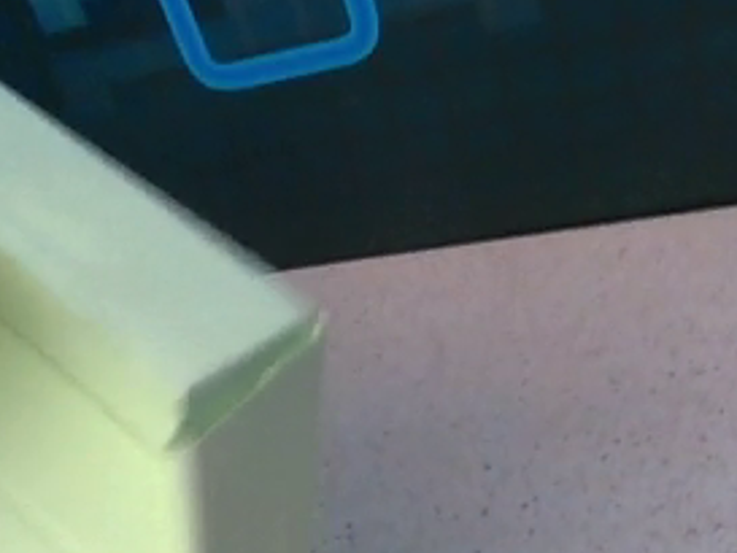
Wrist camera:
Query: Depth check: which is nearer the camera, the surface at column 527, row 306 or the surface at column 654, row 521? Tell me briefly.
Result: The surface at column 654, row 521.
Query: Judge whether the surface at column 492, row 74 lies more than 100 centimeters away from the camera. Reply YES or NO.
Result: NO
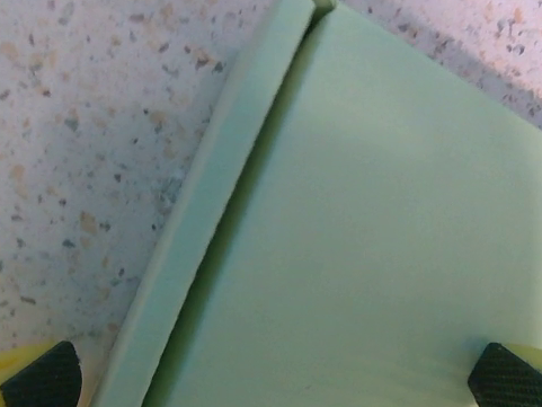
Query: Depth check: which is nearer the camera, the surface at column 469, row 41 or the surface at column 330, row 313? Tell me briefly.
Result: The surface at column 330, row 313.
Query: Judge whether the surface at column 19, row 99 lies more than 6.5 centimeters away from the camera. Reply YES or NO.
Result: YES
